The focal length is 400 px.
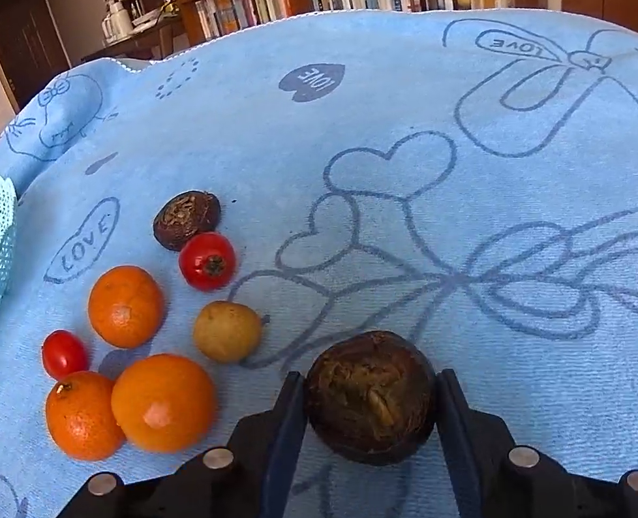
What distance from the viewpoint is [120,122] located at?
42.0 cm

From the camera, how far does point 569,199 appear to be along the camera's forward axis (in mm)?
175

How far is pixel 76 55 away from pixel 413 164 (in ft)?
18.050

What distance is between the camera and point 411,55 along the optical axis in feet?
1.113

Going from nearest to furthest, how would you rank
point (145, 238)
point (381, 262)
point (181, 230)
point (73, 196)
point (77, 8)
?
point (381, 262) → point (181, 230) → point (145, 238) → point (73, 196) → point (77, 8)

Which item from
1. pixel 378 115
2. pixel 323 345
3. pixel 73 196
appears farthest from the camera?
pixel 73 196

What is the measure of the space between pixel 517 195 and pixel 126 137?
37.2cm

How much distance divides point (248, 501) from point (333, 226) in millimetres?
151

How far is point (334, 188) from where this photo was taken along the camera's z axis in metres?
0.221

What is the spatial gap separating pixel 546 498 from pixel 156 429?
0.124 meters

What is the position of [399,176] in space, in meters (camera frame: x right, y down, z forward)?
(0.043, -0.045, 0.214)

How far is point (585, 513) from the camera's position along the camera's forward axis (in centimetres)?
5.3

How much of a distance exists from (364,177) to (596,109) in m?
0.172

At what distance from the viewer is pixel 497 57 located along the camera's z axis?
0.302 meters

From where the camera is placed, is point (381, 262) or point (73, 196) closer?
point (381, 262)

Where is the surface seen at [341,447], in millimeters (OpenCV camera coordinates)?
(5, 54, 106)

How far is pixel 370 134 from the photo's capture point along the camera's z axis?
25.0 cm

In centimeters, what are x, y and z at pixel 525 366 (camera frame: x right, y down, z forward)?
(7.4, 3.9, 12.8)

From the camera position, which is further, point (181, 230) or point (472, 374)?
point (181, 230)

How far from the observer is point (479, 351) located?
13.7 centimetres

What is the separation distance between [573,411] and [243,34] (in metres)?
0.517

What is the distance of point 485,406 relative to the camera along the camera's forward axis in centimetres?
12.3

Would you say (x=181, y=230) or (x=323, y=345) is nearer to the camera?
(x=323, y=345)
